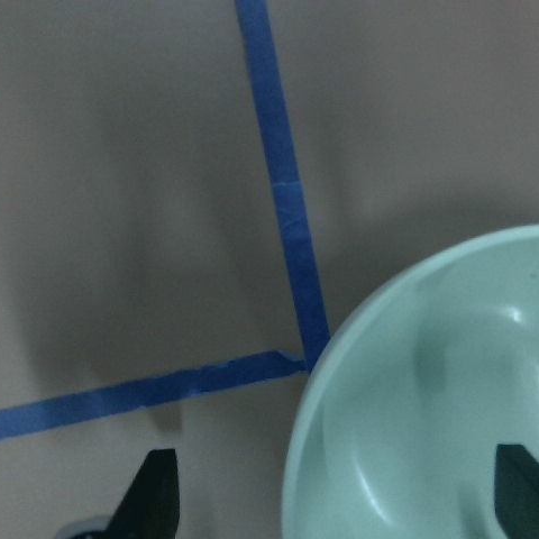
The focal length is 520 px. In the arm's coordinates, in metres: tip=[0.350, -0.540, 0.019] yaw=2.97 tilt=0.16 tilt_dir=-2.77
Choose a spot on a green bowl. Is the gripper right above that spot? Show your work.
Green bowl: at (510, 339)
Spot straight below the gripper: (332, 456)
Error right in the picture ≈ 0.063 m
Error up in the picture ≈ 0.032 m
Picture right, in the arm's axes = (cos(yaw), sin(yaw)) = (cos(2.97), sin(2.97)) = (-0.985, 0.171)
Picture up, in the arm's axes = (-sin(yaw), cos(yaw)) = (-0.171, -0.985)
Move = error right * picture right + error up * picture up = 0.063 * (-0.985, 0.171) + 0.032 * (-0.171, -0.985) = (-0.068, -0.021) m
Goal = tip + move = (0.350, -0.540) + (-0.068, -0.021) = (0.282, -0.561) m
Distance to move = sqrt((-0.068)^2 + (-0.021)^2) = 0.071 m
Lined up (within 0.02 m)? 0.071 >= 0.02, so no
